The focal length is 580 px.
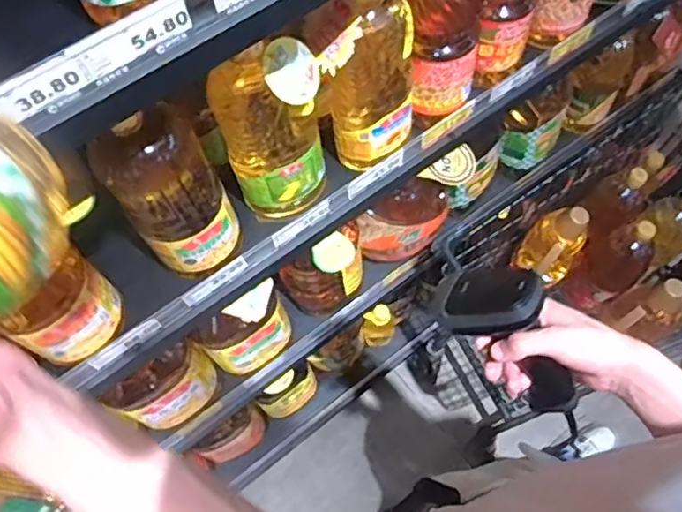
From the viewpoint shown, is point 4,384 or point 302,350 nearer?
point 4,384

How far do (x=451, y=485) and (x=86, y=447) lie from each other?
363 millimetres

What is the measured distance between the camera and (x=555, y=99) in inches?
43.10

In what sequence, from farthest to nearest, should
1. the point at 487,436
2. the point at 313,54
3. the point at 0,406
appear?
1. the point at 487,436
2. the point at 313,54
3. the point at 0,406

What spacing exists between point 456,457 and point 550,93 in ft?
2.982

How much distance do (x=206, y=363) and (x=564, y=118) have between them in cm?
87.7

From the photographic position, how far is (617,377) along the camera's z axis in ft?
1.616

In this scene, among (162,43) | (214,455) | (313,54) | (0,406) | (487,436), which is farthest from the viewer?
(487,436)

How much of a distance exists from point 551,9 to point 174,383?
0.794m

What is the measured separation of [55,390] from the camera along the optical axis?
0.334 m

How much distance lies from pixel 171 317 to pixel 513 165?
0.772 meters

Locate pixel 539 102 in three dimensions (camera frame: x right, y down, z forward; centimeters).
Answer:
(37.3, -28.8, 108.2)

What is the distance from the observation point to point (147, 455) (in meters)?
0.367

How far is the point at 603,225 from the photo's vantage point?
46.07 inches

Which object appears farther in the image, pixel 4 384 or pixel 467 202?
pixel 467 202

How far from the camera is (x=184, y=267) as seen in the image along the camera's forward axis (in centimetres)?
72.4

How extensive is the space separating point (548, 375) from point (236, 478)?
39.39 inches

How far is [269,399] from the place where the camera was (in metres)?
1.237

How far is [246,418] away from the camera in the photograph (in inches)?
48.68

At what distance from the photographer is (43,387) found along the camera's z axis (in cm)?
32.6

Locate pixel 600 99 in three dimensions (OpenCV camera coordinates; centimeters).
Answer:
(54.3, -32.7, 120.0)

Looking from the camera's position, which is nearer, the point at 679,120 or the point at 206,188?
the point at 206,188

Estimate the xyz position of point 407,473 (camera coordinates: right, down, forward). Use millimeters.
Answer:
(164, 539, 1436)
